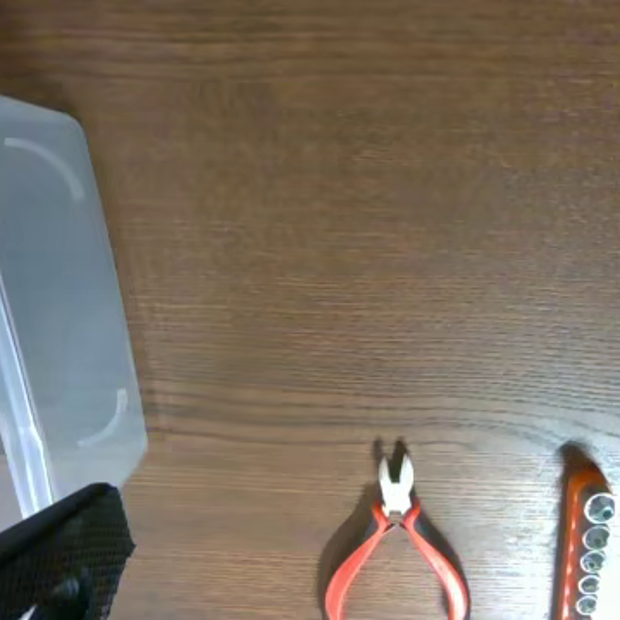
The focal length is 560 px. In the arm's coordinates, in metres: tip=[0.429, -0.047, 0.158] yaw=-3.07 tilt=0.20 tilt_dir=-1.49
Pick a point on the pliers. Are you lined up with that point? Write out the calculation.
Pliers: pixel (398, 505)
Where the gripper would land: (390, 301)
Offset right in the picture ≈ 0.005 m
Offset up in the picture ≈ -0.103 m
Picture right, in the arm's axes = (cos(yaw), sin(yaw)) = (cos(-3.07), sin(-3.07)) = (-0.997, -0.072)
Picture up, in the arm's axes = (-sin(yaw), cos(yaw)) = (0.072, -0.997)
Move = offset right × picture right + offset up × picture up = 0.005 × (-0.997, -0.072) + (-0.103) × (0.072, -0.997) = (-0.012, 0.102) m
Target = tip + move = (0.429, -0.047) + (-0.012, 0.102) = (0.417, 0.055) m
Length of the move = √((-0.012)² + 0.102²) = 0.103 m
Lined up (within 0.02 m)? 0.103 ≥ 0.02, so no
